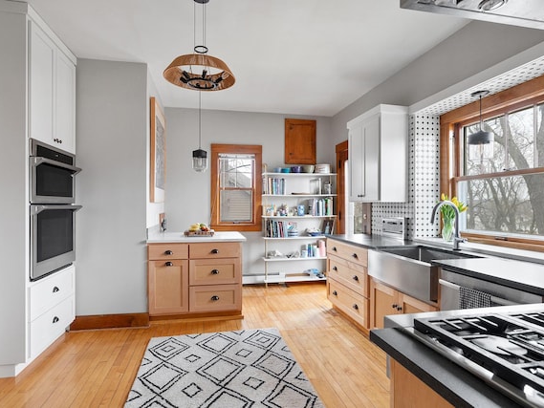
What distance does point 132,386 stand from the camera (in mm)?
2176

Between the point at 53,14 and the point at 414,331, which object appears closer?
the point at 414,331

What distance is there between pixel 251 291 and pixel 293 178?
1.85 metres

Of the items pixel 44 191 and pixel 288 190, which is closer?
pixel 44 191

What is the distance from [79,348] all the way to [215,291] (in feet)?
4.22

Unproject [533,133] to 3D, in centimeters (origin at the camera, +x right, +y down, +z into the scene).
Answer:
(193, -52, 247)

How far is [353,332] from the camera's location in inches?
125

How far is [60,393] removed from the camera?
2110 mm

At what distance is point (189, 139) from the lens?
4849 mm

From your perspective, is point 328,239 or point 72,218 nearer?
point 72,218

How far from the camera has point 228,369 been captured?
242cm

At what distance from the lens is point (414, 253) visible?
302cm

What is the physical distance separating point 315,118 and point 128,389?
4455 millimetres

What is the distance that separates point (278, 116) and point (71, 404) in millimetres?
4343

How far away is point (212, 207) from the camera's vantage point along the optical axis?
4.94 m

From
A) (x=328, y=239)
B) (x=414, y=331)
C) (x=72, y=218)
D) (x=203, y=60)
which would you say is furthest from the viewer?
(x=328, y=239)

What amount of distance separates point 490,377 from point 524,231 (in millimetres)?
2479

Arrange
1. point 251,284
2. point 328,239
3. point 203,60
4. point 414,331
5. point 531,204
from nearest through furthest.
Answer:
point 414,331 → point 203,60 → point 531,204 → point 328,239 → point 251,284

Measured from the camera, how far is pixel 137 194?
129 inches

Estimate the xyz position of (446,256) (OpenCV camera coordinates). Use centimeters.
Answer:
(137, 41, 261)

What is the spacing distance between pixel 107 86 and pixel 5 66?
98 cm

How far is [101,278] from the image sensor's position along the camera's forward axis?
319cm

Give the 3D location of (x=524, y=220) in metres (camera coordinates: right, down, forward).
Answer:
(1.90, 0.12, 2.53)
